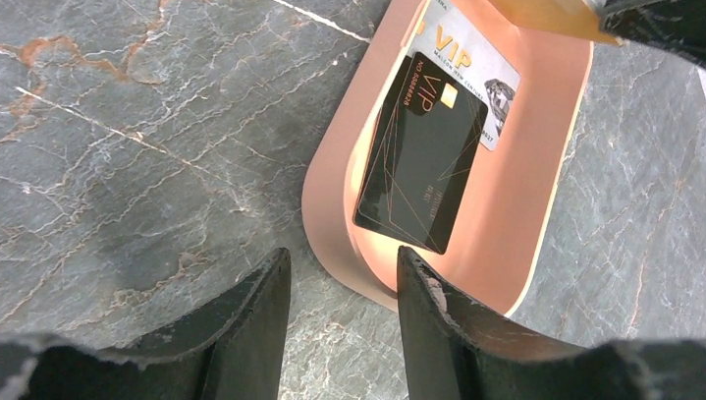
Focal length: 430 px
In the depth comparison of point (416, 293) and point (298, 91), the closer one is point (416, 293).
Between point (476, 120) and point (296, 181), the one more in the foreground is point (296, 181).
Along the camera's viewing axis, point (277, 93) is 17.5 cm out.
The camera is separated from point (517, 273) by 18.5 cm.
The distance from the camera to point (561, 227) is 26.9 cm.
Measured point to point, point (476, 120) and point (517, 273) are 8.2 cm apart.
The distance of point (416, 293) from point (277, 93) is about 10.9 cm.
